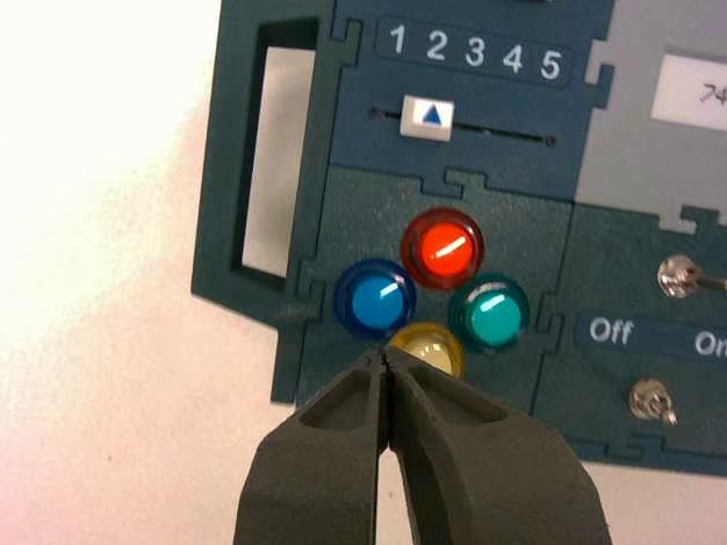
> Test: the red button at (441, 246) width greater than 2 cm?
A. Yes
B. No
A. Yes
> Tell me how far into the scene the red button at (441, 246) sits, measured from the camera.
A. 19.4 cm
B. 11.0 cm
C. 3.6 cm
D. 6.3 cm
A. 19.4 cm
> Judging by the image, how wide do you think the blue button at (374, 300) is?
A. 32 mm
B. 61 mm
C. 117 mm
A. 32 mm
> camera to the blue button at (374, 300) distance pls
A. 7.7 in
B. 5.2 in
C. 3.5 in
A. 7.7 in
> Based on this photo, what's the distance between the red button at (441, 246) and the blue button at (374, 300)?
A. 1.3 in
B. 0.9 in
A. 1.3 in
